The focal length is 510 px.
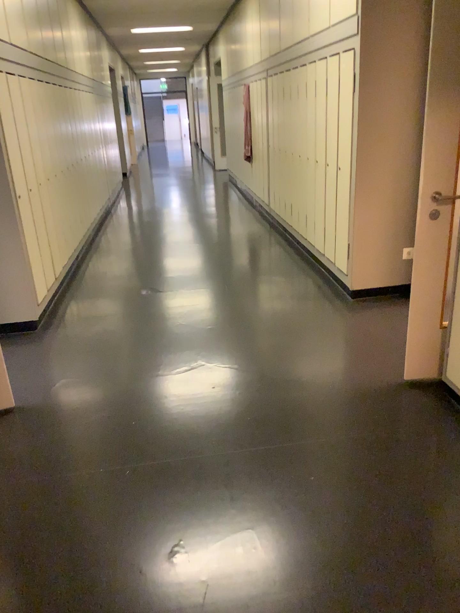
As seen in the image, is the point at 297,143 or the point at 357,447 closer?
the point at 357,447

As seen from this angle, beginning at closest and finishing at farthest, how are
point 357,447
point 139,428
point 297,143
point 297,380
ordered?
point 357,447, point 139,428, point 297,380, point 297,143

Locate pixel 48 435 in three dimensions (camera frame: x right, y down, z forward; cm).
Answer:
(-89, 67, 250)

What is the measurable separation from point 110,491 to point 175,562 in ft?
1.58

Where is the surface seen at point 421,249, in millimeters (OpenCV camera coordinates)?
(925, -244, 2436)

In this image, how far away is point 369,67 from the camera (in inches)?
132

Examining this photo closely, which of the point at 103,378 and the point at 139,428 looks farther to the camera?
the point at 103,378

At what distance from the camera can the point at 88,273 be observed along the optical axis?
4.97m

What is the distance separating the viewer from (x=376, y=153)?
359cm

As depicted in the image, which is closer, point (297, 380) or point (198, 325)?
point (297, 380)

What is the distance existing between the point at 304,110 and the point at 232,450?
3.46 m

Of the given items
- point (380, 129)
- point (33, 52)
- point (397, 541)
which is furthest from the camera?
point (33, 52)

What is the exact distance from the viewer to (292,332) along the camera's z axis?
346cm

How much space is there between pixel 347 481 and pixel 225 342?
1478mm

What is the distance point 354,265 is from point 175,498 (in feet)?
7.89

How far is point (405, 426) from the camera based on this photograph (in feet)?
7.85

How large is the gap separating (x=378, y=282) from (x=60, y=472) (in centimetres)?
268

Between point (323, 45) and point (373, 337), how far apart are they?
2387 millimetres

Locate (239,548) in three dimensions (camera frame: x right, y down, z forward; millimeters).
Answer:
(37, 878, 1792)

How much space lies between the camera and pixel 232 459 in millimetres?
2250

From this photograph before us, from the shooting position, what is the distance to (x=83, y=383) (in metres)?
2.98

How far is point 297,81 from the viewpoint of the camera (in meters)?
4.78

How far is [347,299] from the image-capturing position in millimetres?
3961
